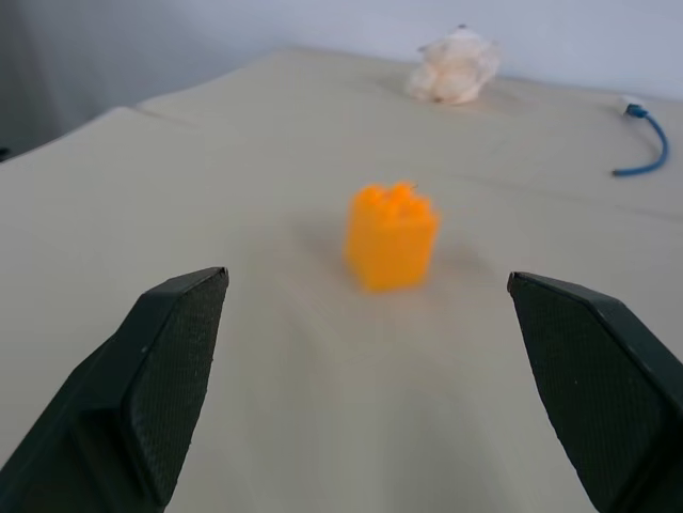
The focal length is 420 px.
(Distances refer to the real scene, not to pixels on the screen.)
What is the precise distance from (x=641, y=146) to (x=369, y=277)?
1.219ft

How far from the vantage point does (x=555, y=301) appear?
0.083 metres

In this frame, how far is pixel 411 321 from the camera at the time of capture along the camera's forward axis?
17.7 centimetres

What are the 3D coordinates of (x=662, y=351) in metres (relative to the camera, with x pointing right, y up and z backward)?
(0.050, -0.014, -0.064)

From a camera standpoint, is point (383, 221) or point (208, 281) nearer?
point (208, 281)

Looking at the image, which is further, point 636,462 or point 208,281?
point 208,281

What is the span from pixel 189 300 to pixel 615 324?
0.074 m

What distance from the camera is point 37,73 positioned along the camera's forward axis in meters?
0.930

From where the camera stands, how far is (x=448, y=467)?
115 mm

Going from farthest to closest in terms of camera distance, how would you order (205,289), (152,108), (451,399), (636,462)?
(152,108) → (451,399) → (205,289) → (636,462)

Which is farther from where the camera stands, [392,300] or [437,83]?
[437,83]

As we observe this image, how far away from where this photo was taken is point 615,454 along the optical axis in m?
0.065

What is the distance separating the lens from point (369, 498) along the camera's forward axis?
0.108 metres

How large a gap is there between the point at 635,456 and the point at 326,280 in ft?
0.472

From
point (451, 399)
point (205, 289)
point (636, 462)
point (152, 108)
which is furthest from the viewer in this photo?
point (152, 108)

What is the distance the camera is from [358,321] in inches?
6.87

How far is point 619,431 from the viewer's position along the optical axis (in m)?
0.064

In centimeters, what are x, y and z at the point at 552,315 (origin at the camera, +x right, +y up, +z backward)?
(4.2, -1.2, -8.4)

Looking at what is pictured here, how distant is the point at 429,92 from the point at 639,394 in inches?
19.07

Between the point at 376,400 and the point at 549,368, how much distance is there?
6.8cm

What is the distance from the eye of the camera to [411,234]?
188 millimetres

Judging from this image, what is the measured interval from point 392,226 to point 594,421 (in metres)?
0.125

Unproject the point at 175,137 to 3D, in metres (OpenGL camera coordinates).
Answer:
(-0.130, 0.094, -0.327)
